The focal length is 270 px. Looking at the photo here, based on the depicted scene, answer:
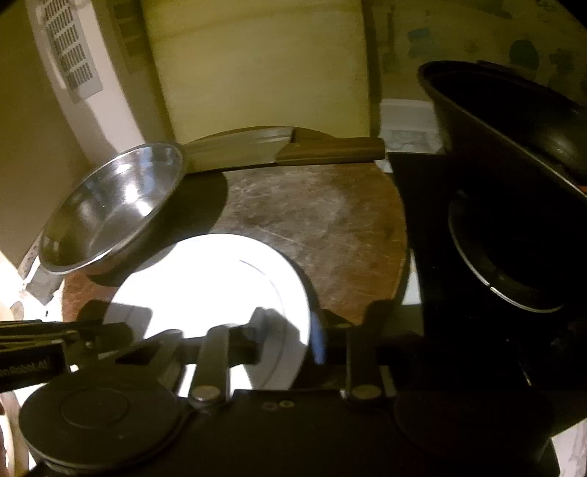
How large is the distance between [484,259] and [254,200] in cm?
23.9

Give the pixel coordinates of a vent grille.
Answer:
(70, 48)

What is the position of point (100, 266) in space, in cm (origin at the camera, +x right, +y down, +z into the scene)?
(-15.9, 2.1, 18.4)

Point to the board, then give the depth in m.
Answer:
(323,228), 0.217 m

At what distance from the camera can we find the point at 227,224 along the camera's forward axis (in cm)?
23.9

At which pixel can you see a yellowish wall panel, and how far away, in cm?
(257, 66), 33.8 cm

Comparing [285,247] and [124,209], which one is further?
[124,209]

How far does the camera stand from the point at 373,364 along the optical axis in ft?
0.221

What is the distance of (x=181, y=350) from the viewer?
0.077 meters

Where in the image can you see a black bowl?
[514, 206]

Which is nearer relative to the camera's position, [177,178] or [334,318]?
[334,318]

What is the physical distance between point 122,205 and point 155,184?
0.193ft

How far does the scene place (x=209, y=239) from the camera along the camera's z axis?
206 mm

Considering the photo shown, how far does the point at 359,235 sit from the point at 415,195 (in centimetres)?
15.8

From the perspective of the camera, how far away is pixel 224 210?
9.97 inches

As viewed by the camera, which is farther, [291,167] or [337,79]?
[337,79]

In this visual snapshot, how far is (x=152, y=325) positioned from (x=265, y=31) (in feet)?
1.246

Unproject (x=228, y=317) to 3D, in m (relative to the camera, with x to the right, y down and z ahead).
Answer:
(-0.041, 0.050, 0.165)

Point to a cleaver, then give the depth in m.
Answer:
(279, 147), 0.309 m

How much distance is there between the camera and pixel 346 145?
10.88 inches

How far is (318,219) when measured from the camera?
0.225m

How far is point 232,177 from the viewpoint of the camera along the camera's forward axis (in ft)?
0.953
